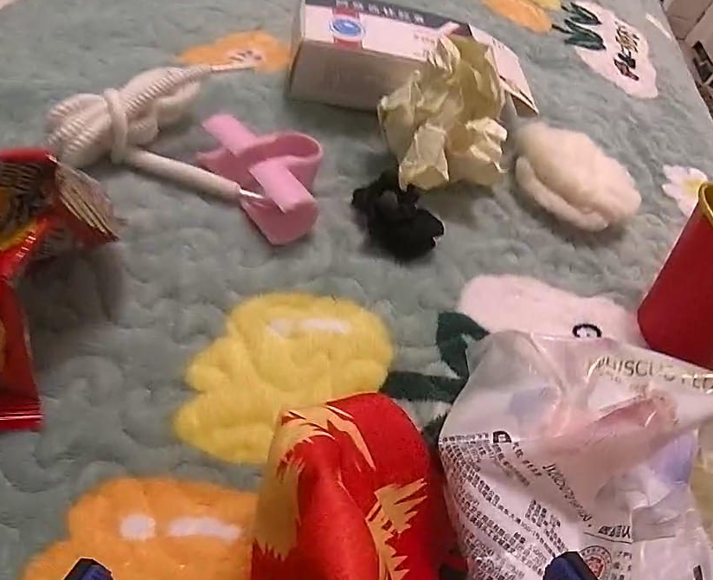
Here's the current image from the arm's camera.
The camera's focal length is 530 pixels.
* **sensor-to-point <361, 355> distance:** 0.195 m
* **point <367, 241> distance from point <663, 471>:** 0.149 m
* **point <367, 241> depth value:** 0.232 m
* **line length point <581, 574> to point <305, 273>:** 0.154 m
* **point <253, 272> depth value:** 0.210 m
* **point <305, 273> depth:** 0.215 m
